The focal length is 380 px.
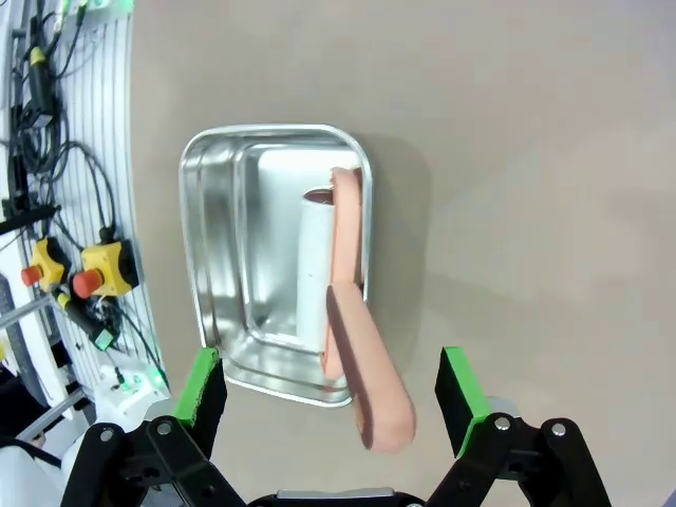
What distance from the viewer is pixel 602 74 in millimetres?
181

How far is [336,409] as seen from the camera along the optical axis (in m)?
0.328

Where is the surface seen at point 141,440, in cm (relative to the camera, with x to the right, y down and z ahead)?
(-5.4, 4.9, 8.6)

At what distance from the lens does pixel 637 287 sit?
212 mm

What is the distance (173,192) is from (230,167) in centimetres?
7.9

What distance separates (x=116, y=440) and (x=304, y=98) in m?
0.237

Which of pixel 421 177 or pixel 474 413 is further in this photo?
pixel 421 177

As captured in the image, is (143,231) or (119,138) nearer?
(143,231)

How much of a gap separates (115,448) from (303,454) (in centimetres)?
32.7

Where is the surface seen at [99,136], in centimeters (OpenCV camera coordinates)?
(-38.7, -19.9, 51.3)

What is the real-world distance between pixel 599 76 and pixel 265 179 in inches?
9.67

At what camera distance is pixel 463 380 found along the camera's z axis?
11.2 centimetres

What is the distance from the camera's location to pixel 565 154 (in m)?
0.207

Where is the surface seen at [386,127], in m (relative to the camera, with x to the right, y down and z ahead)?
(0.031, -0.087, 0.241)

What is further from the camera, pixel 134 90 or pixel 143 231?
pixel 143 231

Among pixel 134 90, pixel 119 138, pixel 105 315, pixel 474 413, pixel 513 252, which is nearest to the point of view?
pixel 474 413

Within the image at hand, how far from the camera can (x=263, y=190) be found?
28.2 cm

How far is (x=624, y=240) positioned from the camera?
8.16 inches

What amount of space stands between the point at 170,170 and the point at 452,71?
24.1 centimetres

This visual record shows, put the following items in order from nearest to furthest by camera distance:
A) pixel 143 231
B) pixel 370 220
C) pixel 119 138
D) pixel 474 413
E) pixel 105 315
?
pixel 474 413
pixel 370 220
pixel 143 231
pixel 119 138
pixel 105 315

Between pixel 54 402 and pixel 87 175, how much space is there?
2.432 ft

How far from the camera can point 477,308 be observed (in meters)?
0.258

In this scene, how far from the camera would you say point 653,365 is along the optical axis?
220 millimetres
